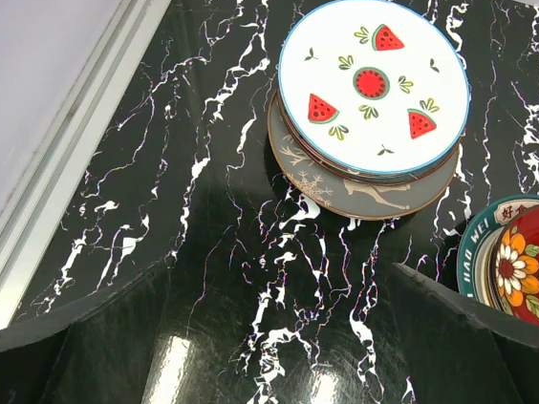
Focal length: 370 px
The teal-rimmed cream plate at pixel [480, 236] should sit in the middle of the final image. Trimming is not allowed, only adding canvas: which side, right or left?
Right.
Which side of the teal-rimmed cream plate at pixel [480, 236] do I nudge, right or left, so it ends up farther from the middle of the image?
Left.
